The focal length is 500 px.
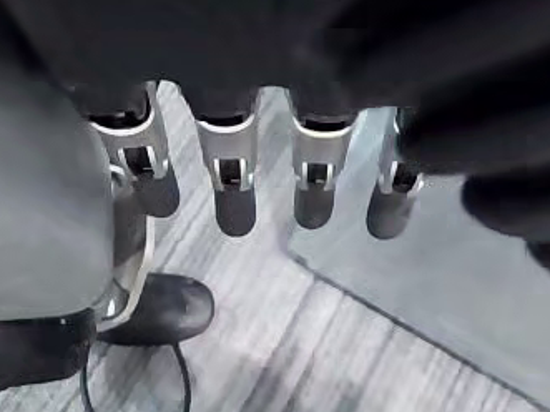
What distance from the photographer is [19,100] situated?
0.527 ft

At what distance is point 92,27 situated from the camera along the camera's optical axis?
83mm

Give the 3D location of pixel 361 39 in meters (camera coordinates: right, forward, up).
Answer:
(0.013, 0.078, 0.024)

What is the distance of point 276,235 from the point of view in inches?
21.48

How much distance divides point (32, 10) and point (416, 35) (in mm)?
56

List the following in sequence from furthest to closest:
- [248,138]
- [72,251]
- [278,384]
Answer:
[278,384]
[72,251]
[248,138]

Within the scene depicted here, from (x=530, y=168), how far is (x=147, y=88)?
3.05 inches

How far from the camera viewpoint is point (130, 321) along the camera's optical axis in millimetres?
478

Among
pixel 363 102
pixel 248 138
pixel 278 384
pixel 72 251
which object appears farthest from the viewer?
pixel 278 384

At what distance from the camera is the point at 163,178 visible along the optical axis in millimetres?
156

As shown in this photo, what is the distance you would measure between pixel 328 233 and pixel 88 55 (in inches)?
18.15

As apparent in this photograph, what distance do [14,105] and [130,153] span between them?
0.048m

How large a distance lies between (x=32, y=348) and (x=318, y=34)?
0.622ft

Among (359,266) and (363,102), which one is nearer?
(363,102)

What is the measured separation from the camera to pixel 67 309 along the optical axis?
212mm

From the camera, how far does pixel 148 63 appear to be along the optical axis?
0.294 ft

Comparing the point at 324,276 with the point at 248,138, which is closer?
the point at 248,138

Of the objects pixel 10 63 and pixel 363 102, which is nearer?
pixel 363 102

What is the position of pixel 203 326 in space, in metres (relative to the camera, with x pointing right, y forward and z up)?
(-0.072, 0.498, -0.121)

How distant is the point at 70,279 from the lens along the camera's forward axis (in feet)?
0.655

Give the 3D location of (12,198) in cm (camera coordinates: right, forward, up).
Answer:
(-7.9, 16.3, 0.1)

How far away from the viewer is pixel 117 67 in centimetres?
9.1

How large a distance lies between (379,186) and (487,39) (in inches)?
3.10
